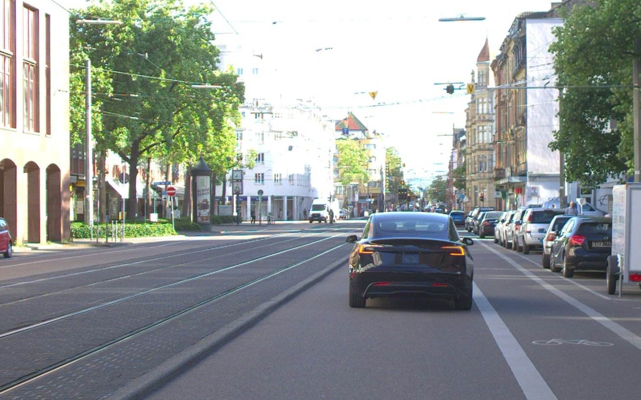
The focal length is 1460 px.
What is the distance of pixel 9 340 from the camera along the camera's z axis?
16478 mm

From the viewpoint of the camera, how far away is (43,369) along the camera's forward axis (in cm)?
1359

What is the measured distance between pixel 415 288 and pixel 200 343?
5.41 metres

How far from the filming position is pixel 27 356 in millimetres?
14660

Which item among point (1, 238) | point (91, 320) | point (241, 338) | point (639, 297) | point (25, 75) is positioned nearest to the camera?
point (241, 338)

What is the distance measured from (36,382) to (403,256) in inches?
353

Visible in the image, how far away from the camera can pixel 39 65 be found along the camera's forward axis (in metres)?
63.4

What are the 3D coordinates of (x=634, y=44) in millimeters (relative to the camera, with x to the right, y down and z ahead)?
(10660, -5241, 49534)

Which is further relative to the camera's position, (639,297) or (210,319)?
(639,297)

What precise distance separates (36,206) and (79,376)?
50.2 metres

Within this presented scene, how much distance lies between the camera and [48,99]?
65.2m

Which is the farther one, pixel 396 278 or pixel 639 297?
pixel 639 297

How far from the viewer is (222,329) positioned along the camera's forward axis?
1762 cm

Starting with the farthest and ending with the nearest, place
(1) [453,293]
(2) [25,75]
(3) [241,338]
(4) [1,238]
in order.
(2) [25,75], (4) [1,238], (1) [453,293], (3) [241,338]

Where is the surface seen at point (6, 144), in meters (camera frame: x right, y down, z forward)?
(-12.41, -2.16, 57.95)

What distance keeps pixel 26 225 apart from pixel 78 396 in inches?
2022

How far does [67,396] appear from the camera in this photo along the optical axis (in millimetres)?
11224

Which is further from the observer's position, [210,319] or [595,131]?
[595,131]

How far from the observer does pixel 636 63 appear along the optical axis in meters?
49.6

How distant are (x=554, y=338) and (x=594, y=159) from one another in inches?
1914

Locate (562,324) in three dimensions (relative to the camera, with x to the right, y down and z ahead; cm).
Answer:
(335, 172, 2023)

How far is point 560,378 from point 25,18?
50.9m

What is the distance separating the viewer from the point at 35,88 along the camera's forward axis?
2442 inches
